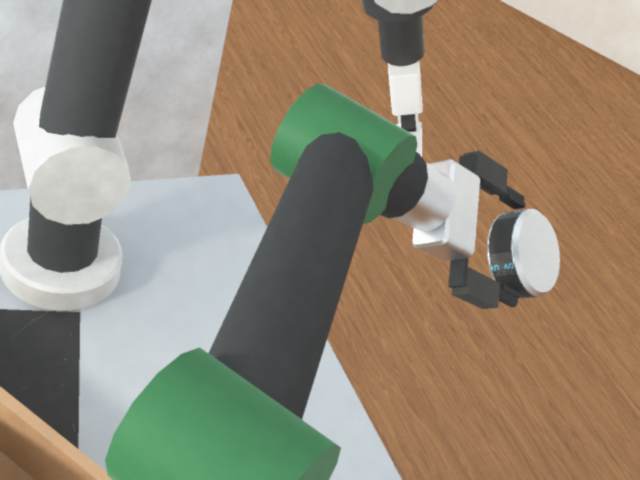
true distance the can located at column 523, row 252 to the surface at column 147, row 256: 481 mm.
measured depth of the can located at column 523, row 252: 919 mm.
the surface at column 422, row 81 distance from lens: 3476 mm.
